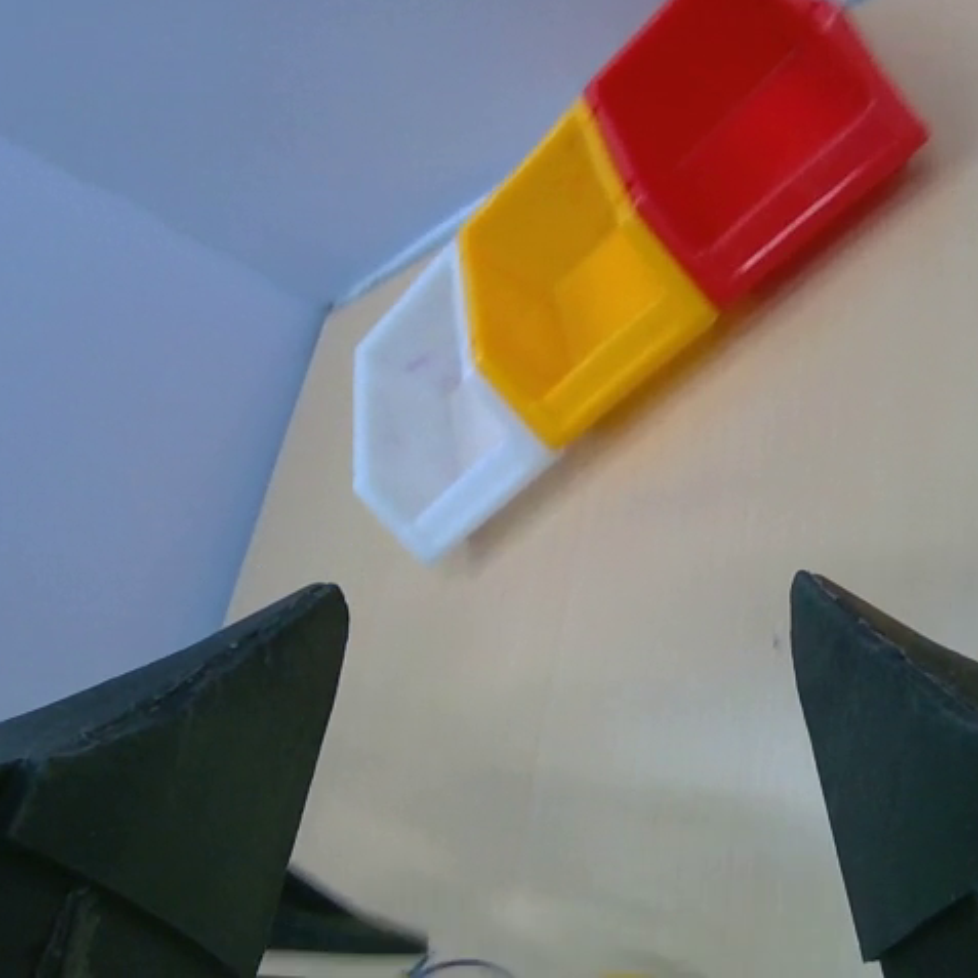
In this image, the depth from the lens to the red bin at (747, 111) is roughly 0.49 meters.
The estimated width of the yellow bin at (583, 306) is 0.12 meters.
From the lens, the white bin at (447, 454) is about 0.58 meters away.
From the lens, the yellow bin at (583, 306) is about 0.54 meters away.
